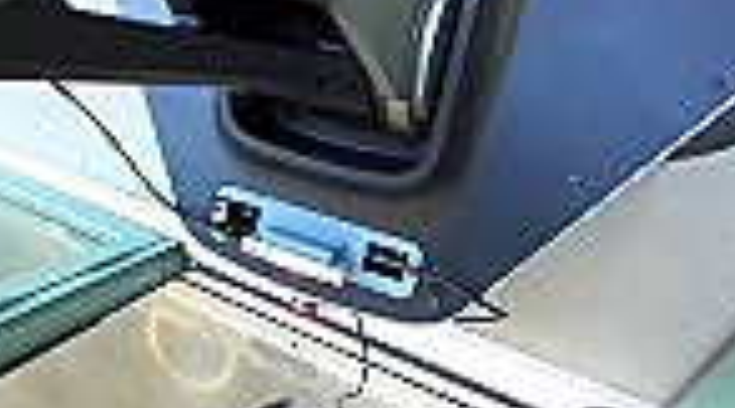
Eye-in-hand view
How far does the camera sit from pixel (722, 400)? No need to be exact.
61 centimetres

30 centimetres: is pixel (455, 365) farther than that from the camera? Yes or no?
yes

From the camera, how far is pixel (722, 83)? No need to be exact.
32 centimetres

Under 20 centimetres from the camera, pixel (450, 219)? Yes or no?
no

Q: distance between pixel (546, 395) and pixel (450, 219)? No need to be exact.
51 centimetres

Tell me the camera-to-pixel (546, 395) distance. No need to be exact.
75 centimetres

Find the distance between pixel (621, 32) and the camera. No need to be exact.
34 centimetres

